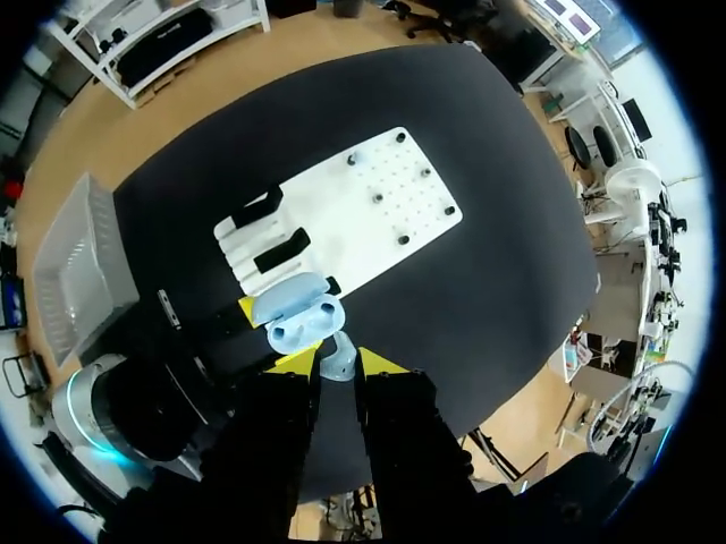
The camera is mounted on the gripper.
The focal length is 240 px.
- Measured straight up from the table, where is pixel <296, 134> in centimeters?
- 0.0 cm
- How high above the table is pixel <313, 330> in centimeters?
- 14.7 cm
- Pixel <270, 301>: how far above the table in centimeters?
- 15.9 cm
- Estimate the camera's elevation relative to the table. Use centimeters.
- 28.9 cm
